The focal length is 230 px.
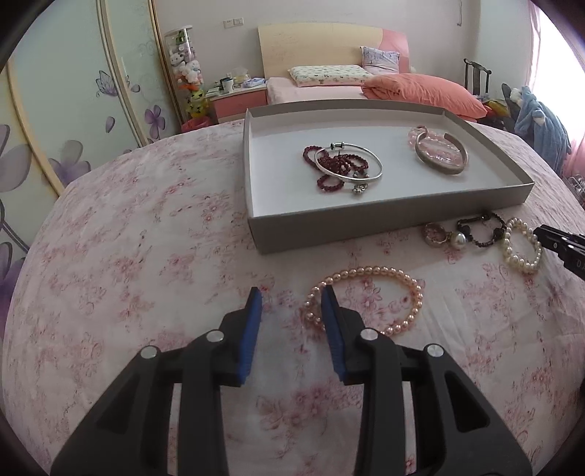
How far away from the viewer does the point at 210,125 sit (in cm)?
165.9

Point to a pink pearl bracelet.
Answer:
(410, 293)

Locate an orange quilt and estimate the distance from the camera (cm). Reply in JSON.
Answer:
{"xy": [421, 92], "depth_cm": 84.6}

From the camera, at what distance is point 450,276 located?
0.13 meters

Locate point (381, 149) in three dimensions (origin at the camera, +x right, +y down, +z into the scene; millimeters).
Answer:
(101, -101, 227)

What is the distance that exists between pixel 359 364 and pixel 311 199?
13.8cm

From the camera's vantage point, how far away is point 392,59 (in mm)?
1473

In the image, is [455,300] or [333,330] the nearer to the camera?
[333,330]

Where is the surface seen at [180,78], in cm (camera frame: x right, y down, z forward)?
(-96.1, -137.1, 138.6)

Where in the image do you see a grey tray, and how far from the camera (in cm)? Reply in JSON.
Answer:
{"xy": [366, 220], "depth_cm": 13.8}

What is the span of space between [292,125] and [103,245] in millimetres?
267

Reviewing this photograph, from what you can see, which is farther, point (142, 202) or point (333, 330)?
point (142, 202)

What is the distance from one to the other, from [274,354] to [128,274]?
5.27 inches

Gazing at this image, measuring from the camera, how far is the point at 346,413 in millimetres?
85

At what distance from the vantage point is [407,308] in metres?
0.12

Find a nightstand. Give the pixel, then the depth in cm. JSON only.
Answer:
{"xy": [238, 99], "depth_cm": 153.7}

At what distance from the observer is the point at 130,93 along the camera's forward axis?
92.9 cm

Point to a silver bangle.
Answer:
(373, 172)

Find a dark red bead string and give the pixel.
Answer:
(336, 161)

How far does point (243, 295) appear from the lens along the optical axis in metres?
0.13

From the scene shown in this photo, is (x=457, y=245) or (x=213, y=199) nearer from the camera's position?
(x=457, y=245)

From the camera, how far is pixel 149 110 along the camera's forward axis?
1206 mm

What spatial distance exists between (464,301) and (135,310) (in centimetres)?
22.9
